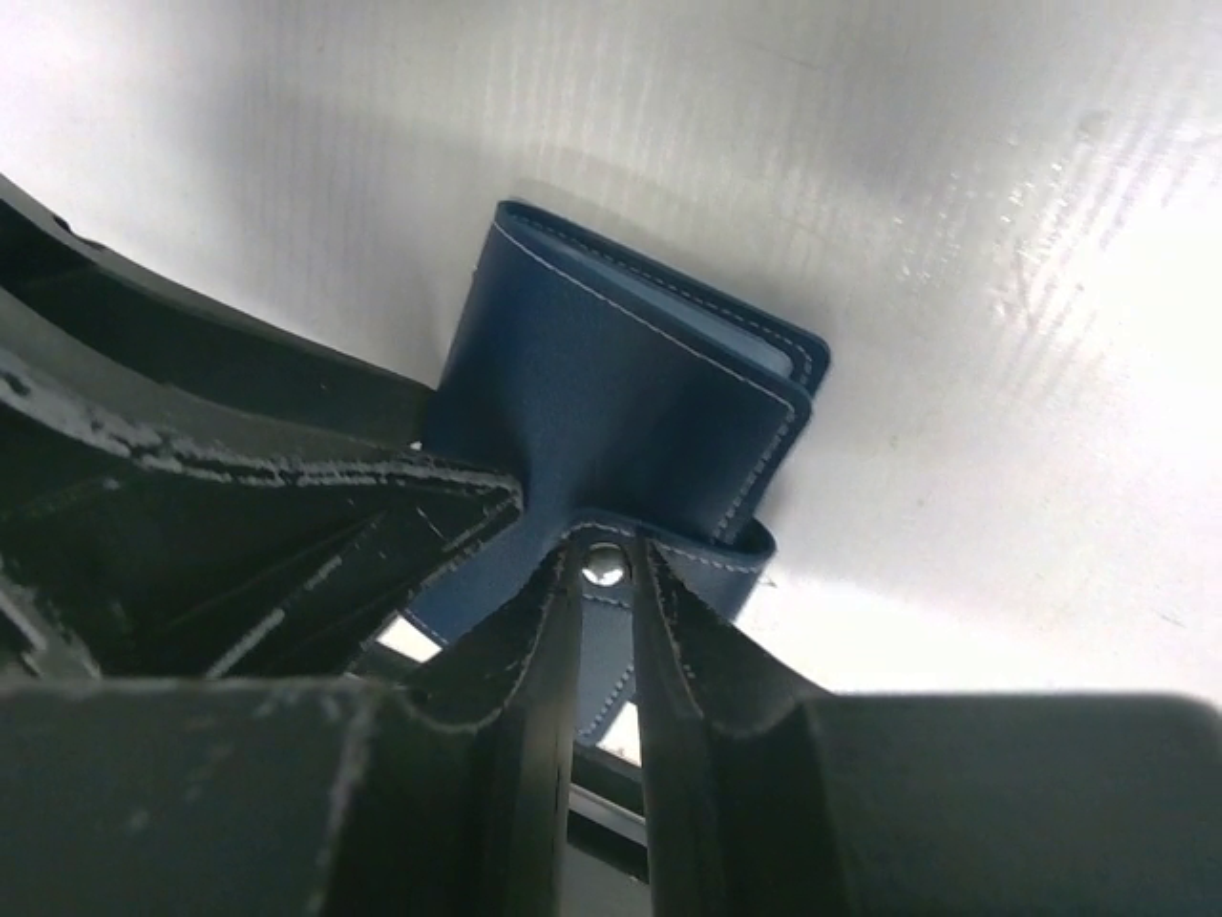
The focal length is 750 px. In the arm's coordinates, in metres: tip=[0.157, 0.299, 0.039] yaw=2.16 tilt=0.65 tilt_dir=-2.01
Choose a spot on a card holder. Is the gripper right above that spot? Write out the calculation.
Card holder: at (642, 400)
Going straight down, the gripper lands at: (626, 534)
Error right in the image: about 0.002 m
Error up in the image: about 0.029 m
Image right, in the arm's axes = (cos(yaw), sin(yaw)) = (cos(2.16), sin(2.16)) = (-0.556, 0.831)
Image up, in the arm's axes = (-sin(yaw), cos(yaw)) = (-0.831, -0.556)
Move = error right * image right + error up * image up = 0.002 * (-0.556, 0.831) + 0.029 * (-0.831, -0.556) = (-0.025, -0.014) m
New position = tip + move = (0.157, 0.299) + (-0.025, -0.014) = (0.132, 0.285) m
Distance to move = sqrt((-0.025)^2 + (-0.014)^2) = 0.029 m
Lined up (within 0.02 m)? 0.029 >= 0.02, so no
